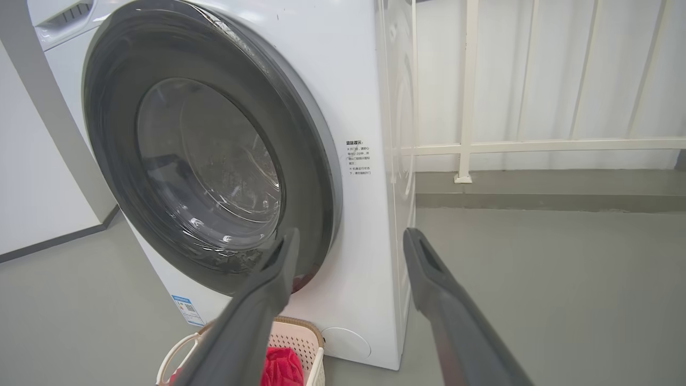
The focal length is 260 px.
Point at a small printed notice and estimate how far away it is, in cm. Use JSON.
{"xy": [356, 148], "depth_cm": 32.5}
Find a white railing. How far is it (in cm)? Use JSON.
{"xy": [468, 148], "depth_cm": 95.9}
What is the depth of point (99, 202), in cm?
125.4
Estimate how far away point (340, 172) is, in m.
0.34
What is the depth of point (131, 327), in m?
0.69
